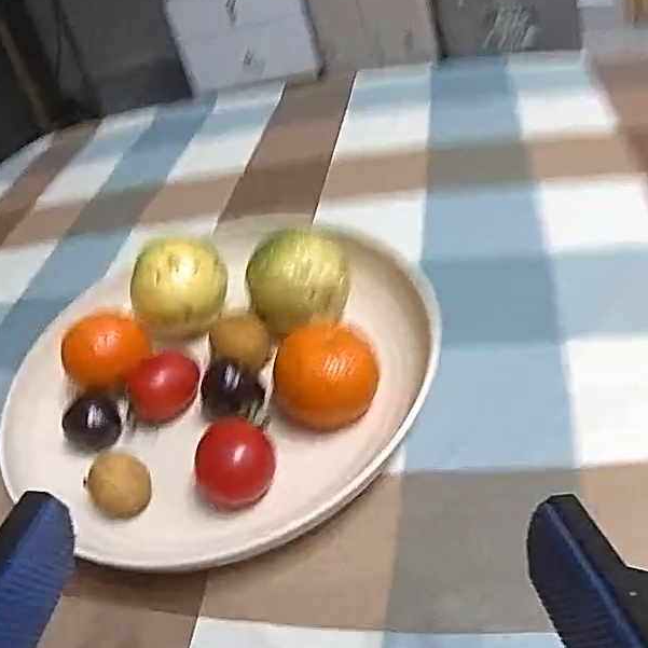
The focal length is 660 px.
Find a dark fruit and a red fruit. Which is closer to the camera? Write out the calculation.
Dark fruit: at (93, 417), depth ~ 28.8 cm
Red fruit: at (236, 456), depth ~ 25.0 cm
Depths: 25.0 < 28.8
Closer: red fruit
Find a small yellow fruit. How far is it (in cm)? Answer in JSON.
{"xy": [243, 340], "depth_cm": 29.8}
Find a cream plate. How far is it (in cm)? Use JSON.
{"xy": [391, 305], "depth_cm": 30.6}
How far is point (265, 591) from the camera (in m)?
0.23
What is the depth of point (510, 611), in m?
0.20
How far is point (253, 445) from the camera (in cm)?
25.3
